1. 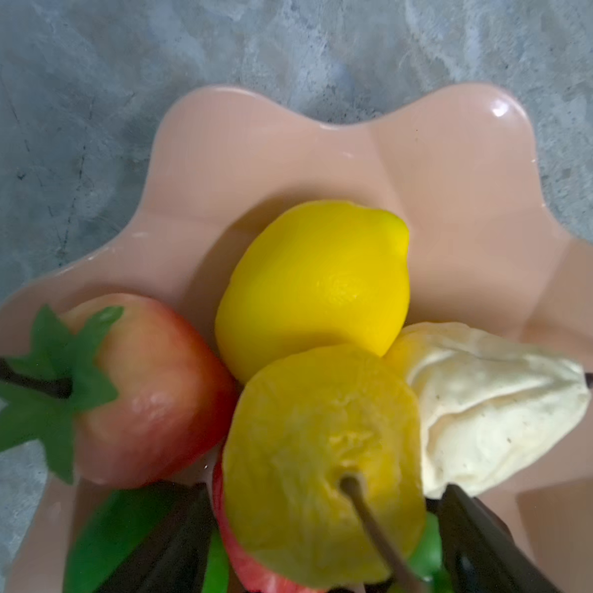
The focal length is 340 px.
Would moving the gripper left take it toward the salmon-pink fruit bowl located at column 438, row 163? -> No.
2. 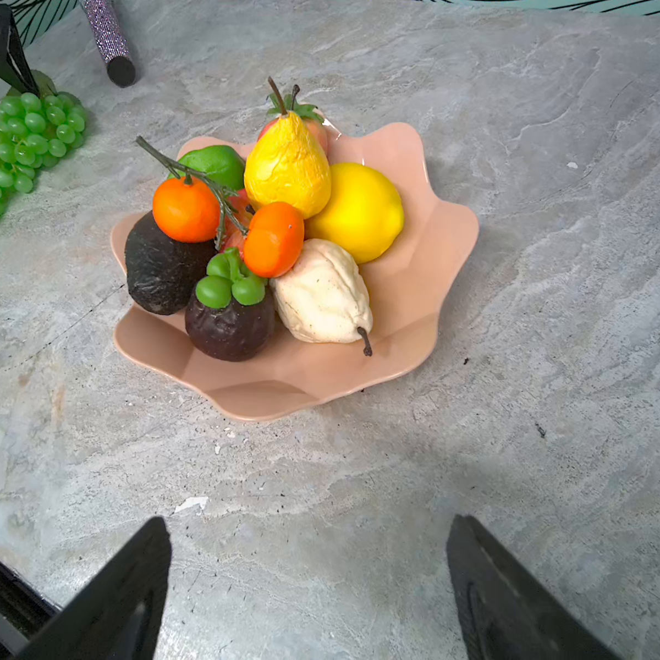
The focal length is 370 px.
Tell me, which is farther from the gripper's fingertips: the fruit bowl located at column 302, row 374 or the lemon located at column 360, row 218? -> lemon
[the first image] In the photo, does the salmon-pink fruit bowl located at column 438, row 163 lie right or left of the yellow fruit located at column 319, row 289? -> right
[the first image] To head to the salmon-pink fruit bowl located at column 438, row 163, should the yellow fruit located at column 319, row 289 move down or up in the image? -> up
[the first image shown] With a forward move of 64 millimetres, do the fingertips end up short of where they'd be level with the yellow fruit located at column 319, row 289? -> No.
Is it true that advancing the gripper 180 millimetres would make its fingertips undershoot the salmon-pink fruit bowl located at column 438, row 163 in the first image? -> No.
